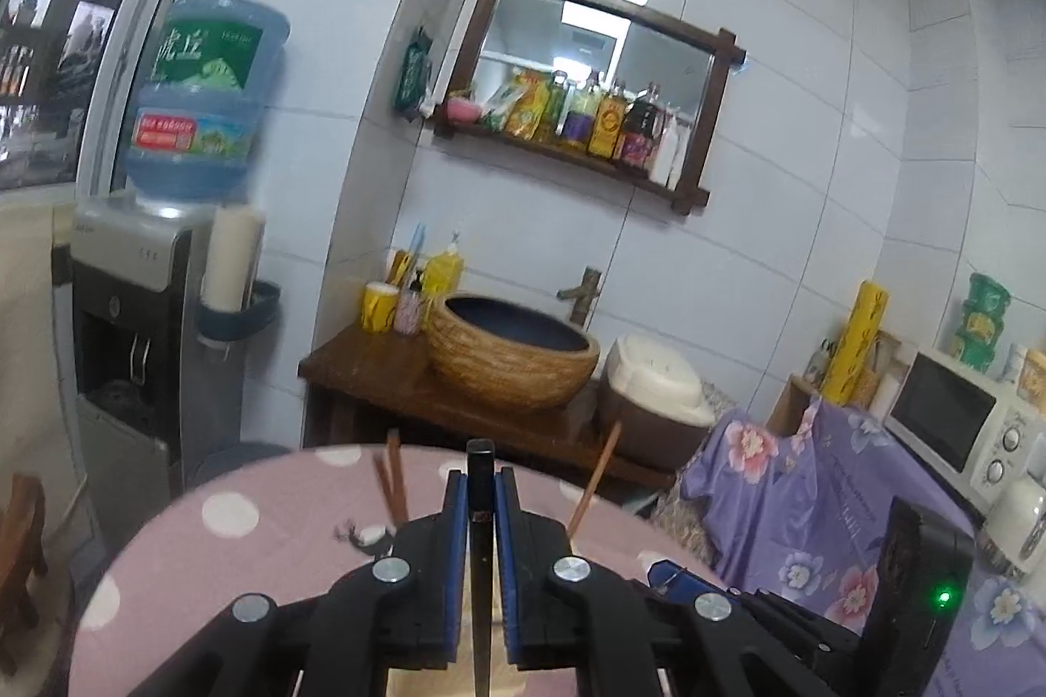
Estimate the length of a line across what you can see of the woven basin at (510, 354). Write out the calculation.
Physical size: about 34.9 cm
Opposite edges: (426, 326), (585, 381)
Size in the image = sqrt((585 - 426)^2 + (381 - 326)^2) = 168 px
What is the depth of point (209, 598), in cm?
33.7
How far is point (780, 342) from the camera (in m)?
1.193
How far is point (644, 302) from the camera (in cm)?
121.1
